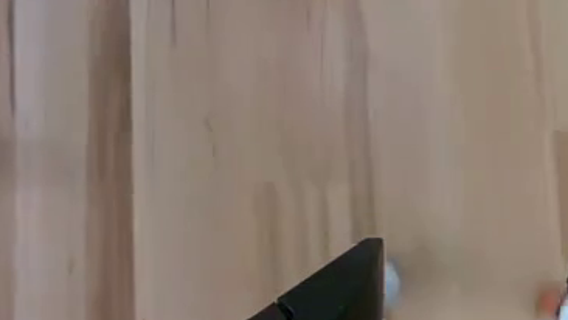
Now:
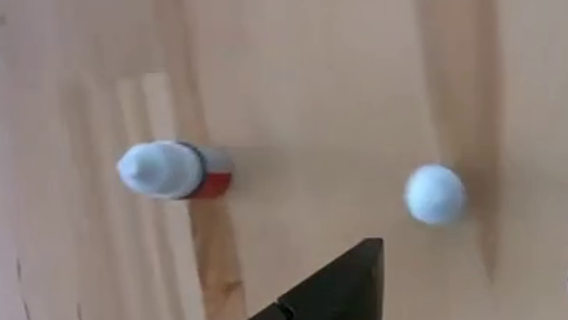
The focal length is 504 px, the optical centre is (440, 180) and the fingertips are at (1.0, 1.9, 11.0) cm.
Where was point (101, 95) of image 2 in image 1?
[289, 194]
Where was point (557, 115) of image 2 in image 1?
out of view
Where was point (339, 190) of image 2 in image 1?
[482, 296]
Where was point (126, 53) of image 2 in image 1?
[315, 163]
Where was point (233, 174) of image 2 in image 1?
[397, 278]
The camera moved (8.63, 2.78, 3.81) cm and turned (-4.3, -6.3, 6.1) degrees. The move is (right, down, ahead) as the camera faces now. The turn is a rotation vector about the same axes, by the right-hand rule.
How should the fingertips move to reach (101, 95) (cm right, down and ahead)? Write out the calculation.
Same point in image 1: (289, 194)
Lens distortion: small
Corrected for the turn = (289, 194) rotated by (4.3, 6.3, -6.1) degrees = (348, 169)
Disparity in x = 348 - 101 = 247 px
Pixels from centre = 348 - 440 = -92 px
Depth = (focal length * move right - pixels from centre * move ahead) / disparity = (504 * 8.63 - (-92) * 3.81) / 247 = (4349.52 - (-350.52)) / 247 = 4700.04 / 247 = 19.0 cm
Right of the camera = (x - centre x) * depth / focal length = (101 - 440) * 19.0 / 504 = -12.8 cm
Down from the camera = (y - centre y) * depth / focal length = (95 - 180) * 19.0 / 504 = -3.2 cm
From the fingertips = (right, down, depth) - fingertips = (-12.8, -3.2, 19.0) - (1.0, 1.9, 11.0) = (-13.8, -5.1, 8.0) cm
Between the fingers? no
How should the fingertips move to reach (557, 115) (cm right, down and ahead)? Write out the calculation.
Same point in image 1: out of view, so can't triangulate
Depth ≈ 19.0 cm
Right of the camera = (x - centre x) * depth / focal length = (557 - 440) * 19.0 / 504 = 4.4 cm
Down from the camera = (y - centre y) * depth / focal length = (115 - 180) * 19.0 / 504 = -2.5 cm
From the fingertips = (right, down, depth) - fingertips = (4.4, -2.5, 19.0) - (1.0, 1.9, 11.0) = (3.4, -4.4, 8.0) cm
Between the fingers? no
